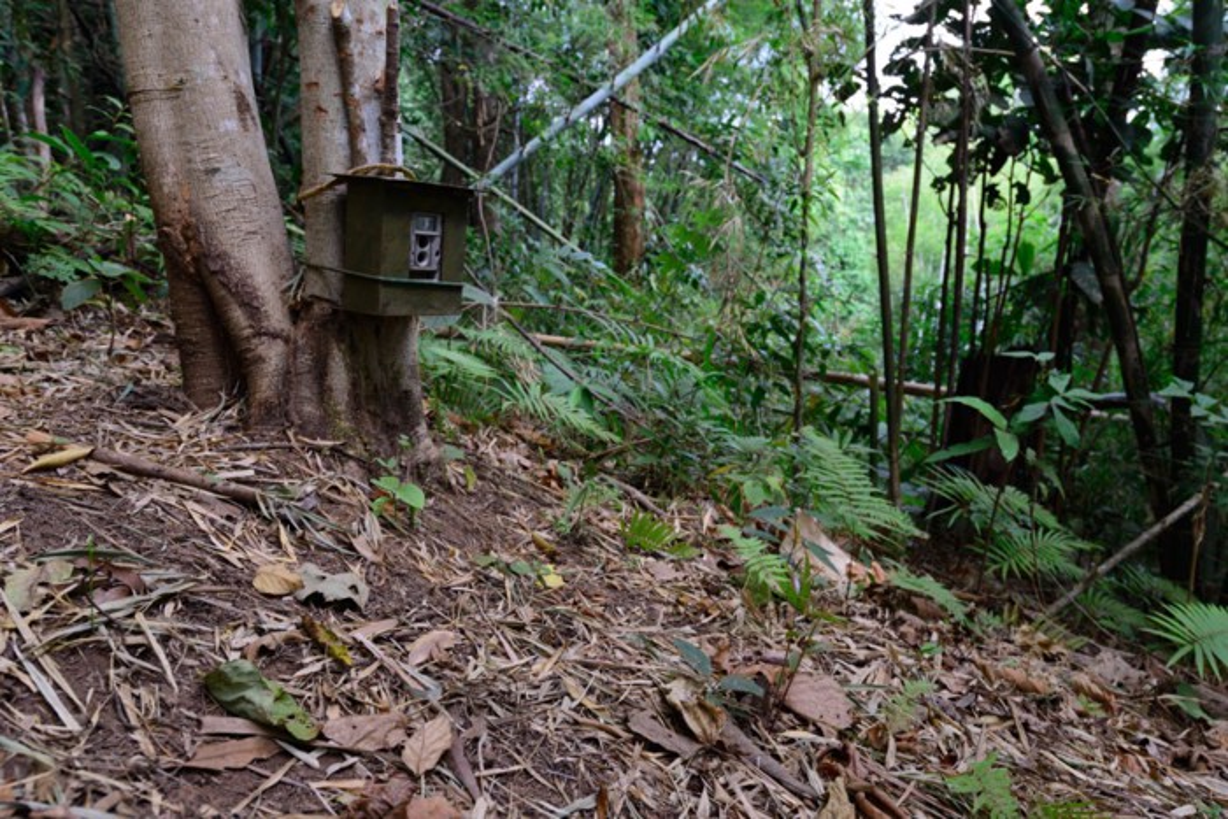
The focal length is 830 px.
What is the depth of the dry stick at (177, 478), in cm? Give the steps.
Opposite edges: (90, 454), (261, 499)
Physical size ≈ 35.0 cm
Size in the image = √((261 - 90)² + (499 - 454)²) = 177 px
Distance from the camera = focal length × physical size / size in the image = 830 × 35.0 / 177 = 164.1 cm
